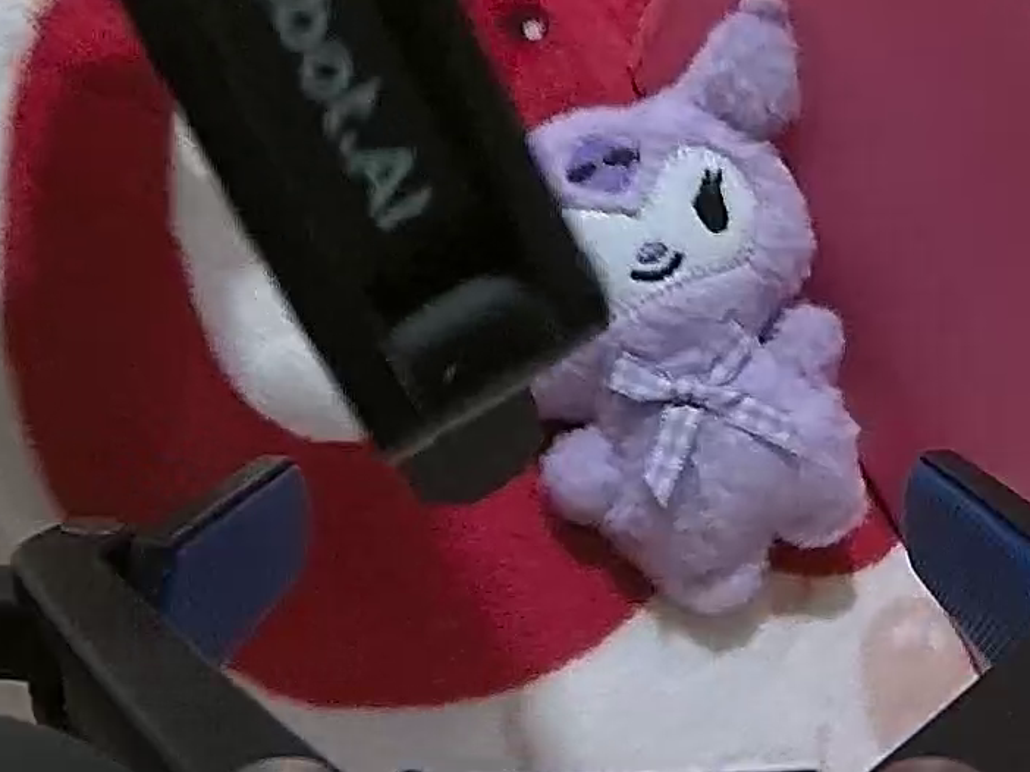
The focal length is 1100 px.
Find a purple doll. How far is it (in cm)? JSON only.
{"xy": [710, 442], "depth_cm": 19.8}
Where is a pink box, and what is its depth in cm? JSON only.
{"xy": [1029, 85], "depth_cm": 17.8}
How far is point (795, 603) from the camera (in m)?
0.218
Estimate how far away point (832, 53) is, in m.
0.215
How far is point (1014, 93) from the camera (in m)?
0.181
